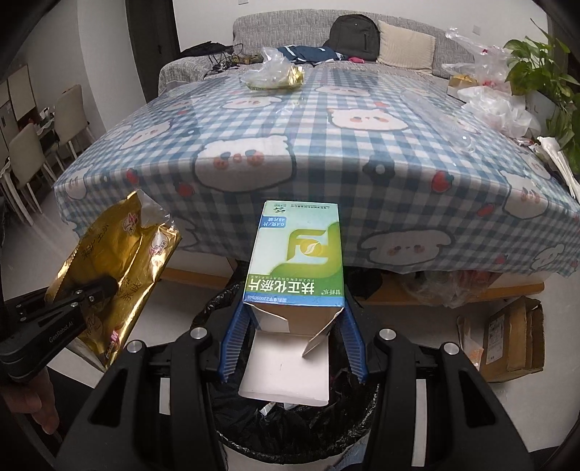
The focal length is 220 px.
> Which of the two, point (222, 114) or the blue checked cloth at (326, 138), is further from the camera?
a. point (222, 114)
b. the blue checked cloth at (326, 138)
a
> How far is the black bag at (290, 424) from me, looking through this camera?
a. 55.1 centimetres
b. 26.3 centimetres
b
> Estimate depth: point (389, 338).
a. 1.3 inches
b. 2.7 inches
b
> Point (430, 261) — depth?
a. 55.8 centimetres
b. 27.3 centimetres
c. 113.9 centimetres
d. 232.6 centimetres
b
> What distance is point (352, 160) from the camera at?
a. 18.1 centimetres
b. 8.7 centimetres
a
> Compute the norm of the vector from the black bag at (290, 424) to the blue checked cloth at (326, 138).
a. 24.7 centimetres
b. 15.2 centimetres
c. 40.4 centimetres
c
